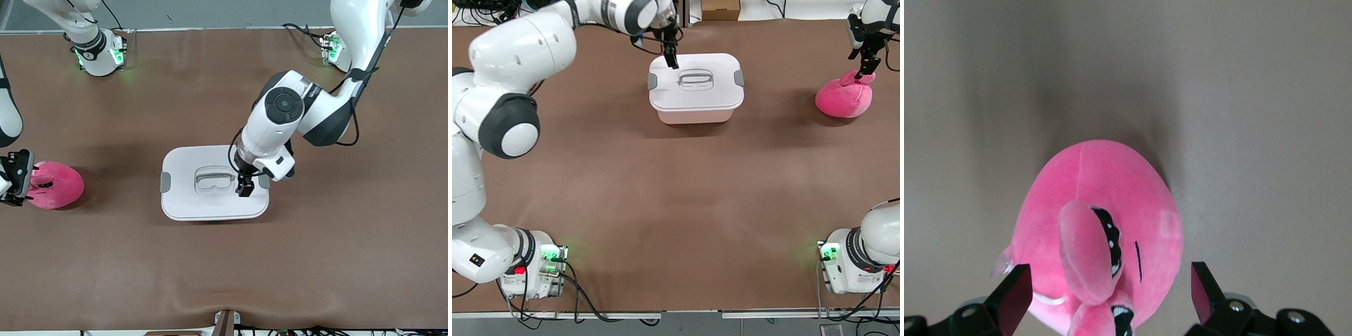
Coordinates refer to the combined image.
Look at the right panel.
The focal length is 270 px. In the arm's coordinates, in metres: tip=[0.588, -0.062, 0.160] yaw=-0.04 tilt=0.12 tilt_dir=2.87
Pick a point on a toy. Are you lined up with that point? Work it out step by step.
Toy: pixel (1096, 231)
Spot straight below the gripper: (1111, 267)
Gap right in the picture ≈ -0.009 m
Gap up in the picture ≈ 0.023 m
Picture right, in the arm's axes = (cos(yaw), sin(yaw)) = (cos(-0.04), sin(-0.04)) = (0.999, -0.040)
Picture up, in the arm's axes = (-sin(yaw), cos(yaw)) = (0.040, 0.999)
Move = gap right × picture right + gap up × picture up = -0.009 × (0.999, -0.040) + 0.023 × (0.040, 0.999) = (-0.008, 0.023) m
Target = tip + move = (0.588, -0.062) + (-0.008, 0.023) = (0.580, -0.039) m
Distance to move = √((-0.008)² + 0.023²) = 0.024 m
Lined up (within 0.02 m)? 0.024 ≥ 0.02, so no
